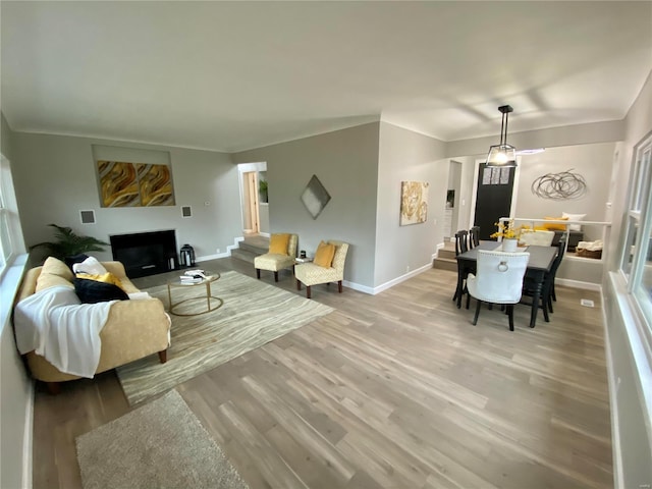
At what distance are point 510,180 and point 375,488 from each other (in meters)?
7.43

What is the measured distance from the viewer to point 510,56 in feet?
6.70

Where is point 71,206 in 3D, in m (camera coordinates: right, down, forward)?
(-4.43, -0.67, 4.65)

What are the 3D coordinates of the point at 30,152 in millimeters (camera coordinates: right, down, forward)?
(-4692, -1462, 4230)

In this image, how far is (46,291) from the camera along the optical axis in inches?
86.7

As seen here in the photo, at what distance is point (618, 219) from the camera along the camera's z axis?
11.3 ft

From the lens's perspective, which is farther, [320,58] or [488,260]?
[488,260]

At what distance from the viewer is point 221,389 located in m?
2.24

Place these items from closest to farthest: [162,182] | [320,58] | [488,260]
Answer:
1. [320,58]
2. [488,260]
3. [162,182]

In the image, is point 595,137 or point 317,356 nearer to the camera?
point 317,356

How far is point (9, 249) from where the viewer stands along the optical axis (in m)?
3.27

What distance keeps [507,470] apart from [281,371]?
5.69 feet

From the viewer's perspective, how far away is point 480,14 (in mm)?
1564

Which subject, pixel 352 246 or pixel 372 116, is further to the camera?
pixel 352 246

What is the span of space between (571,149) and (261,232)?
848 centimetres

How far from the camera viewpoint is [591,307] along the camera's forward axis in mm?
3721

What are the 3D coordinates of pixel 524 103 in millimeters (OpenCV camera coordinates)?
(2316, -1649, 3119)

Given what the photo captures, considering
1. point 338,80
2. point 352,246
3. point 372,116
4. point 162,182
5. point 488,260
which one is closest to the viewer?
point 338,80

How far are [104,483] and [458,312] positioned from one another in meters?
3.74

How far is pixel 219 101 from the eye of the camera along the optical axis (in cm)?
305

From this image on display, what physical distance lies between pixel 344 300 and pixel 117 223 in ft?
15.2

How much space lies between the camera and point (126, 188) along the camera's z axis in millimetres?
5227

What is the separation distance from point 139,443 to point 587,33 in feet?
13.1
